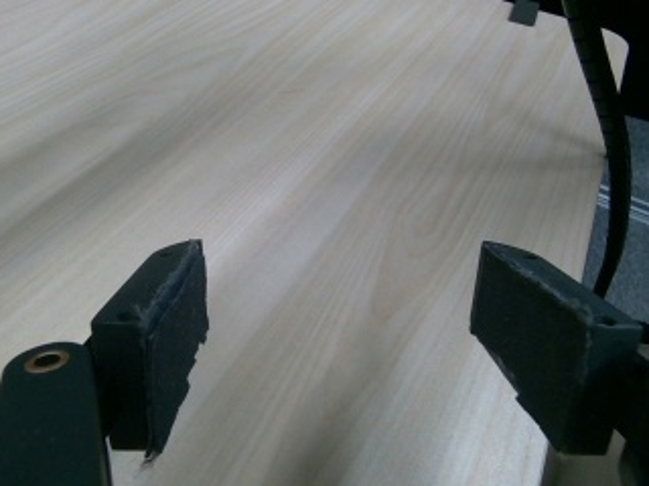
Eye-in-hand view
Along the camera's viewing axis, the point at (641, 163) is 1.32 metres out.
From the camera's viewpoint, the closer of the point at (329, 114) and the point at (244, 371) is the point at (244, 371).
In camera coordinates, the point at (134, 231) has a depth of 0.19 metres.
